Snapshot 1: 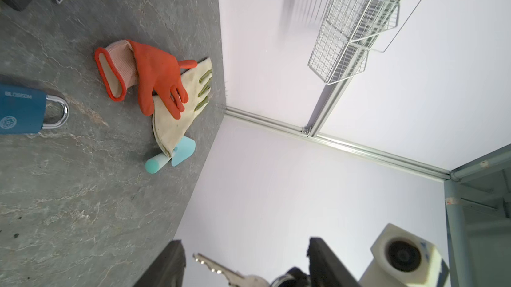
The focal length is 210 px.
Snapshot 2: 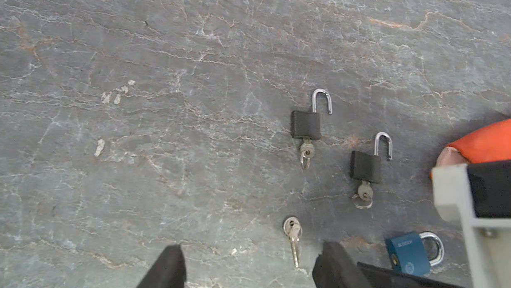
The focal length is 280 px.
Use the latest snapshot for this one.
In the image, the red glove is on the right.
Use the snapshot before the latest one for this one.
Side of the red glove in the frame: left.
